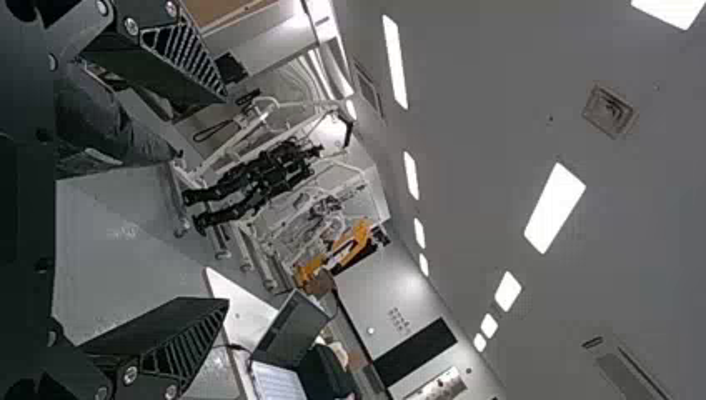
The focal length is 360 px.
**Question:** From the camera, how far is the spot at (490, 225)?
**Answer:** 436.1 cm.

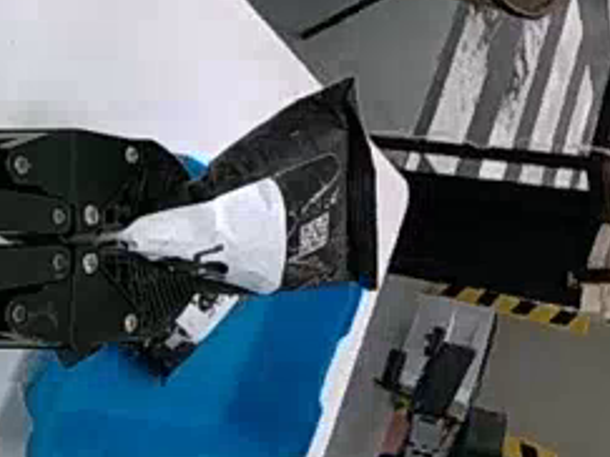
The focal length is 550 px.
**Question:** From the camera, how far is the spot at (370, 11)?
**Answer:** 199.5 cm.

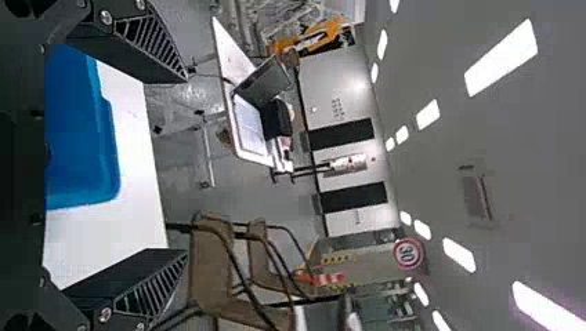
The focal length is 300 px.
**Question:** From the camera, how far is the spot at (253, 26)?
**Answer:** 515.2 cm.

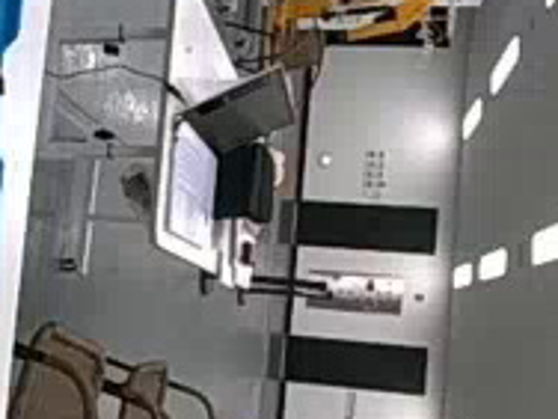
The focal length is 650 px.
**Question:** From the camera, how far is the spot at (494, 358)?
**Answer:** 695.0 cm.

